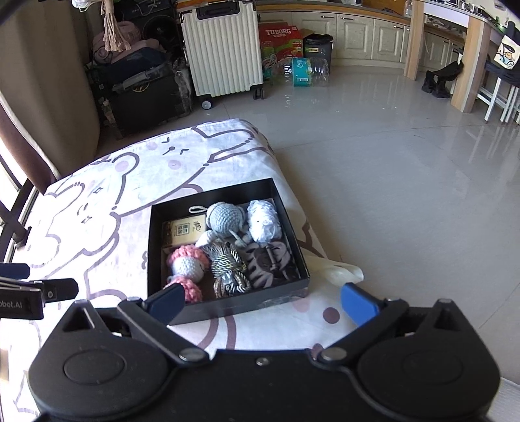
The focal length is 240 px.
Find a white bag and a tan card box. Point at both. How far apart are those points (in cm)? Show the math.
White bag: pixel (341, 273), depth ~ 33.3 cm
Tan card box: pixel (185, 230), depth ~ 36.0 cm
Gap in the image plane ~ 24.1 cm
Depth gap = 36.0 - 33.3 = 2.7 cm
Distance = sqrt(gap in the image plane**2 + depth gap**2) = sqrt(24.1**2 + 2.7**2) = 24.3 cm
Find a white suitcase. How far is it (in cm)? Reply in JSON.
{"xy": [222, 49], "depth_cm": 87.3}
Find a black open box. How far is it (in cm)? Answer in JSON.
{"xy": [227, 306], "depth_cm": 27.6}
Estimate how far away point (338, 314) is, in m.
0.303
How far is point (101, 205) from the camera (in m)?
0.465
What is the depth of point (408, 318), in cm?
7.3
